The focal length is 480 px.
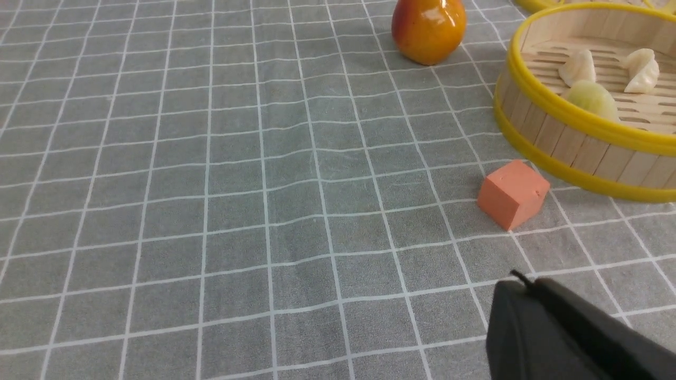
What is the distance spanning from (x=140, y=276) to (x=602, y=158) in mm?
367

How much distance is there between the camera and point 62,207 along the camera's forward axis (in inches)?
15.56

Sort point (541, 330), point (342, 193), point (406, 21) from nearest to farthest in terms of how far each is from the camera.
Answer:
point (541, 330) → point (342, 193) → point (406, 21)

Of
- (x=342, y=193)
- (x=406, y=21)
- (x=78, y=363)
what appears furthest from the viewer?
(x=406, y=21)

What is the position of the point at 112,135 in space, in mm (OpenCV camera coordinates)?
(-218, -58, 457)

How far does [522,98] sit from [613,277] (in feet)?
0.539

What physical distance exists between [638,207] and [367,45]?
0.333 metres

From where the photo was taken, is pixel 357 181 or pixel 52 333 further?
pixel 357 181

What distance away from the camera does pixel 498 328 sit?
0.358 ft

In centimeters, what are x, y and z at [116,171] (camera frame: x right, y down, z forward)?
(-19.9, -2.1, 42.4)

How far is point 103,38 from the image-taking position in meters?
0.577

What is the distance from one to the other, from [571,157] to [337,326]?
0.240 m

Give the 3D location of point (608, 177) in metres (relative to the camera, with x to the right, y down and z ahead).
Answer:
(0.219, -0.015, 0.394)

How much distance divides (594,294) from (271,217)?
0.251 m

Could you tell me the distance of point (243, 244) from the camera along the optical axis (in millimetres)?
372

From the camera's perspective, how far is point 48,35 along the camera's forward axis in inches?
22.93

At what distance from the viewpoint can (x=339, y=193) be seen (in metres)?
0.406

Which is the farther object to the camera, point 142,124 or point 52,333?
point 142,124

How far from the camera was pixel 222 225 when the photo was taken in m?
0.384

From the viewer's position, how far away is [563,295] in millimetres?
105

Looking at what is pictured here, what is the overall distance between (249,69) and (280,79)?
0.041 meters

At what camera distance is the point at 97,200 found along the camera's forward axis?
15.76 inches

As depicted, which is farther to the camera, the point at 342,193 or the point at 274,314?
the point at 342,193
